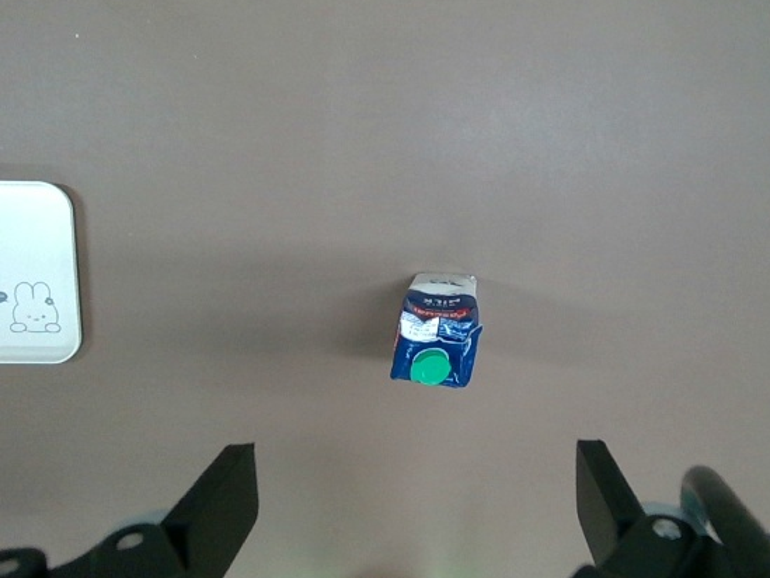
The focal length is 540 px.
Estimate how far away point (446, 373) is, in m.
0.472
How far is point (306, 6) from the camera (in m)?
0.618
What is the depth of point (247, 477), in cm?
14.4
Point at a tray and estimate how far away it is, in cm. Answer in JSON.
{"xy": [35, 272], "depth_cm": 64.5}
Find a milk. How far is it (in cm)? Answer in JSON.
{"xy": [442, 350], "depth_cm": 46.7}
